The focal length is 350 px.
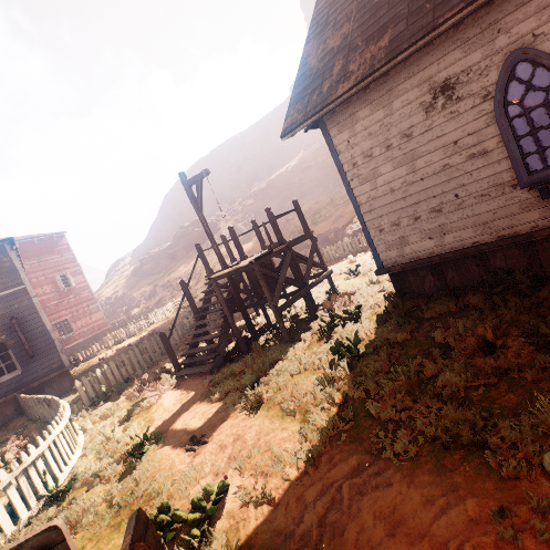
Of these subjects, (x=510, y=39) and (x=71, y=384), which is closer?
(x=510, y=39)

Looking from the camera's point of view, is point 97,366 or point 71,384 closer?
point 71,384

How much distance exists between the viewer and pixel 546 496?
9.18ft

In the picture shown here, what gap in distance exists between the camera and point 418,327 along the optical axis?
6.90 meters

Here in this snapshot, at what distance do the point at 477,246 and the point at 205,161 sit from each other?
3047 inches

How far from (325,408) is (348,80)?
6400mm

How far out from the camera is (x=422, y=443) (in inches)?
157

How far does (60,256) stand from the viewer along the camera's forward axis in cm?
3506

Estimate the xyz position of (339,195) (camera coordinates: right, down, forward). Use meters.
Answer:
(6.90, -8.51, 36.71)

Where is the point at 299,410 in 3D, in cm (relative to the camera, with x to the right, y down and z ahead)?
(43, 221, 594)

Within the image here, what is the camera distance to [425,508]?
3.22 metres

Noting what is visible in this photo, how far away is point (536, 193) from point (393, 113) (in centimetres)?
313

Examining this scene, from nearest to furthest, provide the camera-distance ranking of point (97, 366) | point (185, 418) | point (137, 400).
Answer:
point (185, 418)
point (137, 400)
point (97, 366)

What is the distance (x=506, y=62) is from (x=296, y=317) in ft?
27.7

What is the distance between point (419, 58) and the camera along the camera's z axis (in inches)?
251

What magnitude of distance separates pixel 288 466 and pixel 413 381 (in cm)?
198

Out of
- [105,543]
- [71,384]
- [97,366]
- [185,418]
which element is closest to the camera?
[105,543]

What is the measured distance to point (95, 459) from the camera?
25.4ft

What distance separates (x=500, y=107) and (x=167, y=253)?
175 ft

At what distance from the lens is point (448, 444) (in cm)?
377

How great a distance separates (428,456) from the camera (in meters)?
3.74

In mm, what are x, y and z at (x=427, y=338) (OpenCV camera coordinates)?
(2776, 1127, 6272)

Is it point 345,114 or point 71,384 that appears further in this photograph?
point 71,384
